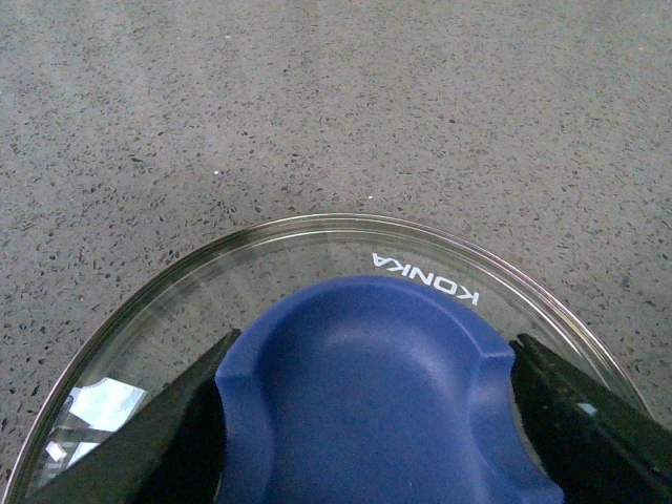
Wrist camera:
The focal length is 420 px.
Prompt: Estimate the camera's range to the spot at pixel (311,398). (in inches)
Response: Looks like 3.1 inches.

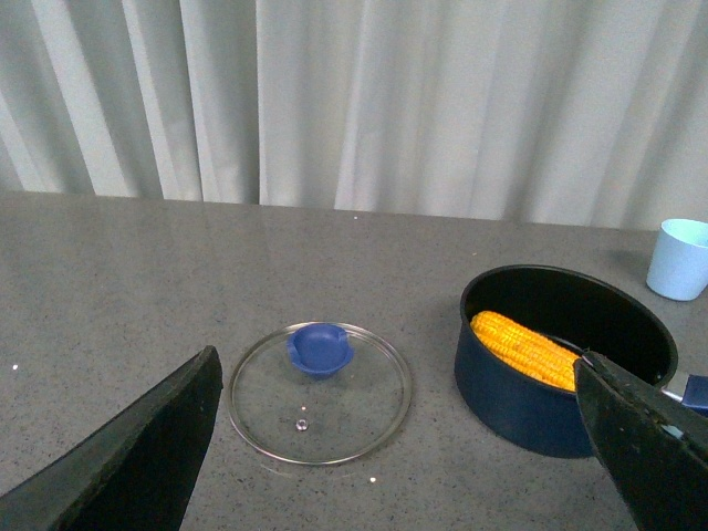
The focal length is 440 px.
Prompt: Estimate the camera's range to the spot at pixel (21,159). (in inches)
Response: Looks like 28.9 inches.

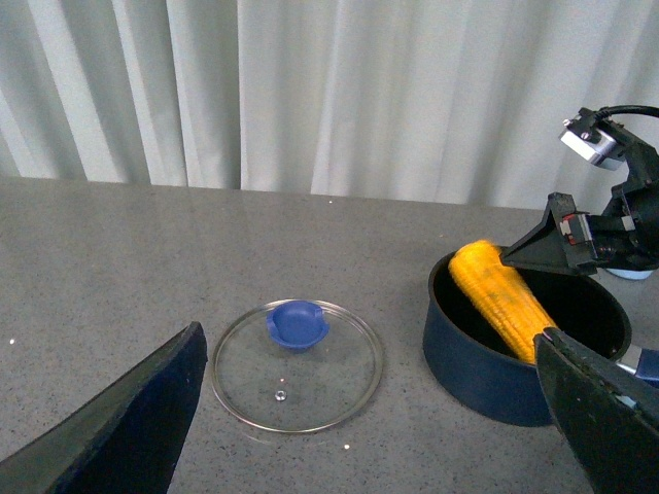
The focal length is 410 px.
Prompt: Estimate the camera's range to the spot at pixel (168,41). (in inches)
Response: Looks like 24.8 inches.

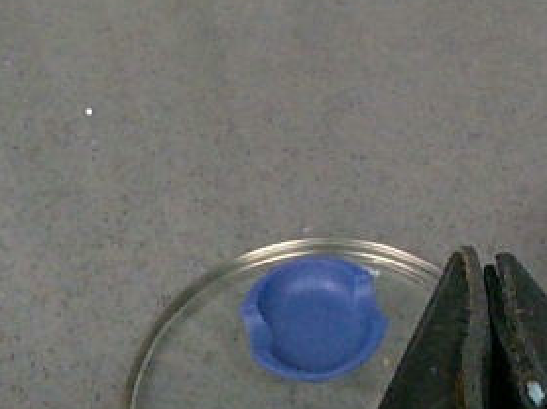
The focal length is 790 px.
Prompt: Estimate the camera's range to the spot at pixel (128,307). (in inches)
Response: Looks like 16.0 inches.

